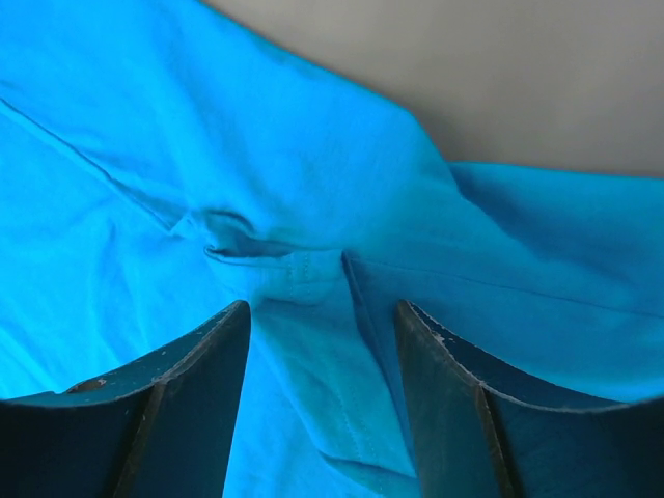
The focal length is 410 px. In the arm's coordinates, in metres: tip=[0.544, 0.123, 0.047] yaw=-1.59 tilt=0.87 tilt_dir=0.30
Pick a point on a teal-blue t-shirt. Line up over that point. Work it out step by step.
Teal-blue t-shirt: at (311, 156)
Where the gripper would land: (338, 299)
Error right in the picture ≈ -0.012 m
Error up in the picture ≈ 0.058 m
Picture right, in the arm's axes = (cos(yaw), sin(yaw)) = (cos(-1.59), sin(-1.59)) = (-0.019, -1.000)
Picture up, in the arm's axes = (-sin(yaw), cos(yaw)) = (1.000, -0.019)
Move = error right · picture right + error up · picture up = -0.012 · (-0.019, -1.000) + 0.058 · (1.000, -0.019) = (0.058, 0.011) m
Goal = tip + move = (0.544, 0.123) + (0.058, 0.011) = (0.602, 0.134) m
Length of the move = √(0.058² + 0.011²) = 0.059 m
Lined up before moving (within 0.02 m)? 0.059 ≥ 0.02, so no
